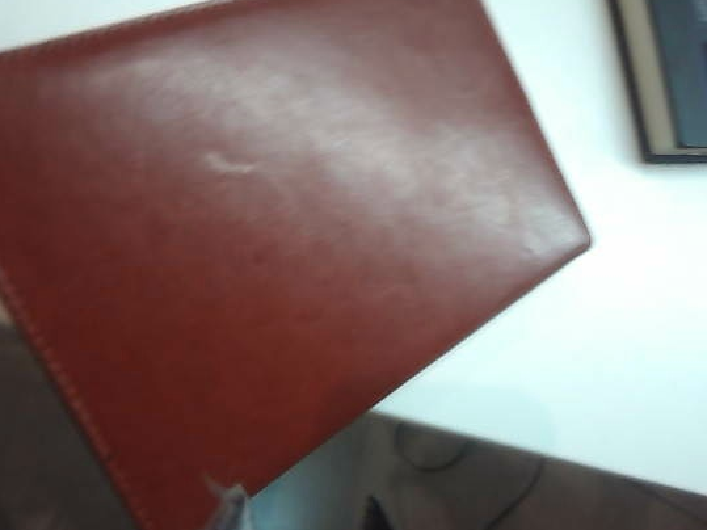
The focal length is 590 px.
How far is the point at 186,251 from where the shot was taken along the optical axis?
18.3 cm

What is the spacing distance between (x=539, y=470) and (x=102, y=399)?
4.077 feet

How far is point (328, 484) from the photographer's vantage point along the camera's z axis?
3.360 feet

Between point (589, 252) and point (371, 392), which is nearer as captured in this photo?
point (371, 392)

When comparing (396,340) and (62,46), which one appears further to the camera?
(396,340)

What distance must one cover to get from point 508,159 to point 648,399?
0.494 feet

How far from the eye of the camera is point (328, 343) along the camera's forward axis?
20.0cm

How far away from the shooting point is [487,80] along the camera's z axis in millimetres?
255

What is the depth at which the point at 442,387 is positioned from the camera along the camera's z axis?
0.805 ft

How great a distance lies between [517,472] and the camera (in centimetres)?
122.2

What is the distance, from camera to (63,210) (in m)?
0.169

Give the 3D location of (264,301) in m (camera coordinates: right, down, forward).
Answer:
(-0.029, 0.012, 0.192)

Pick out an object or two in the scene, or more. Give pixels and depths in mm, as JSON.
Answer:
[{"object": "red book", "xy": [248, 224], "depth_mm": 194}]

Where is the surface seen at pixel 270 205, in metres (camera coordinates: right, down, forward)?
(-0.027, -0.020, 0.198)

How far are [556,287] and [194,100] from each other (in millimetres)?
186

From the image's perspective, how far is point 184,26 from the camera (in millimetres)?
194

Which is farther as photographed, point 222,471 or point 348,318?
point 348,318

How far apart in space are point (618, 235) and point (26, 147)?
10.72 inches
